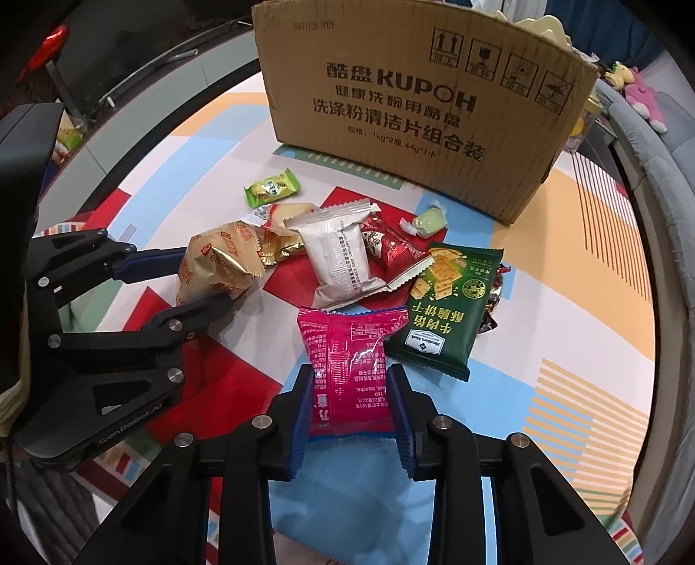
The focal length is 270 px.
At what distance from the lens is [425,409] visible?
0.267 feet

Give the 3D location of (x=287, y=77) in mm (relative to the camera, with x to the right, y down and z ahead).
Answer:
(-49, -171, 149)

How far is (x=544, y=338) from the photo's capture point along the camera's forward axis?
0.15 m

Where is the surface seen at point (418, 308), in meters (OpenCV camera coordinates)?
(0.038, 0.005, 0.148)

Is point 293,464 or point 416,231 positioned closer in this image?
point 293,464

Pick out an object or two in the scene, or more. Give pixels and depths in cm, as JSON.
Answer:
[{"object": "small green candy", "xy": [272, 189], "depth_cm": 19.2}, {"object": "green cracker pack", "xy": [448, 309], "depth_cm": 14.1}, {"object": "white pack", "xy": [339, 257], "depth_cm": 14.3}, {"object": "pale green sweet", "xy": [428, 220], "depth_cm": 17.7}, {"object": "red pack", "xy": [391, 248], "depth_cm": 15.6}, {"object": "pink snack pack", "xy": [352, 370], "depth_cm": 10.7}]

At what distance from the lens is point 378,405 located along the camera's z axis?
103mm

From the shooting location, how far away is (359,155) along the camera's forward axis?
200mm

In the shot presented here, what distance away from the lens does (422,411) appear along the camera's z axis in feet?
0.26

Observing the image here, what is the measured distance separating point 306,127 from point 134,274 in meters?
0.18

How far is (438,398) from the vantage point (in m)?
0.14

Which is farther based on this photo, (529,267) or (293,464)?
(529,267)

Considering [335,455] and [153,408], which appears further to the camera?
[335,455]

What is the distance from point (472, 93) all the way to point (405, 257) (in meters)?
0.11

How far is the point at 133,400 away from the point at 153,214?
228 mm

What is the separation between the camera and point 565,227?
191 millimetres

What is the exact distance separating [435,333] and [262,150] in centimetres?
23.8

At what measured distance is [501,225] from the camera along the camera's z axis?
18.8 centimetres
